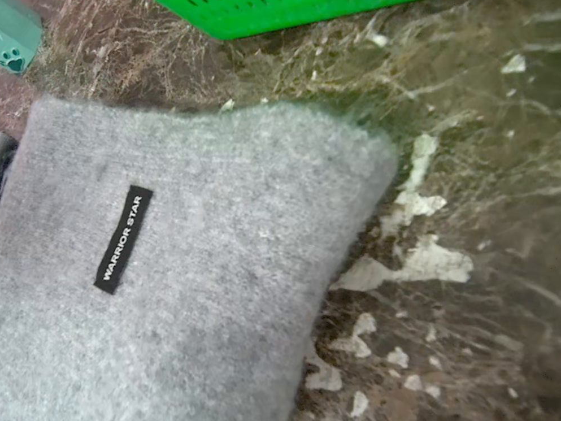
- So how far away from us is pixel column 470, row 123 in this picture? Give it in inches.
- About 6.3 inches.
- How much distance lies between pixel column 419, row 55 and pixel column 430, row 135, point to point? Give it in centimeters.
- Just about 3.4 centimeters.
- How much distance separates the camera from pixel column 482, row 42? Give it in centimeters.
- It's 16.7 centimeters away.
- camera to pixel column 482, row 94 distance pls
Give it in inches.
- Maybe 6.3 inches.
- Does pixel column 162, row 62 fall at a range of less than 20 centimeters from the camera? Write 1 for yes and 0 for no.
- 0
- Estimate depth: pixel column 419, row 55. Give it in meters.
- 0.177 meters or so.
